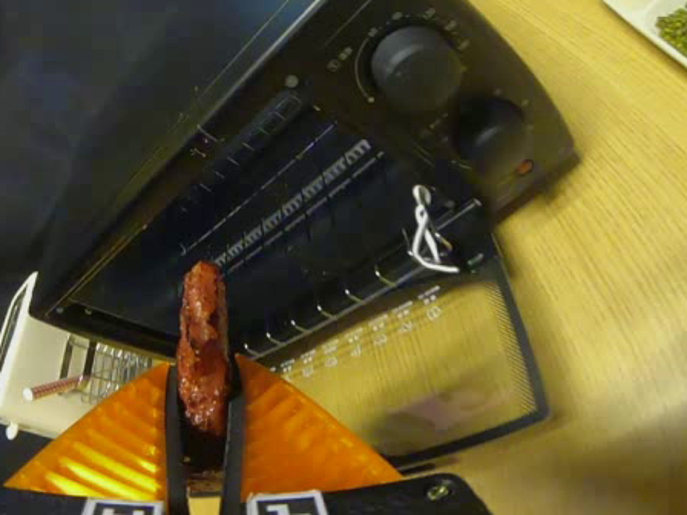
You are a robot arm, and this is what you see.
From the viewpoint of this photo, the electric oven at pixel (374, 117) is 197 mm away.
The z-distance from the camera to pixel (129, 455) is 90 mm.
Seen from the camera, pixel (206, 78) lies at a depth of 201 mm.
